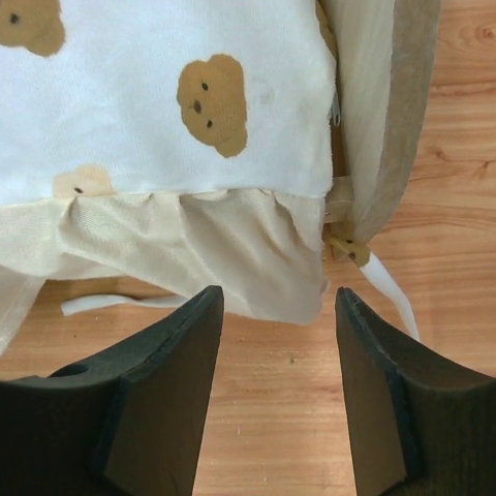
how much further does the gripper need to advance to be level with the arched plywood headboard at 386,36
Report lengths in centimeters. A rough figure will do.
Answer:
4 centimeters
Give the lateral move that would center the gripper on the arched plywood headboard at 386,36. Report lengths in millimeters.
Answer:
33 millimeters right
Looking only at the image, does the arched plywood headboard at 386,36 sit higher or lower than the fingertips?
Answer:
higher
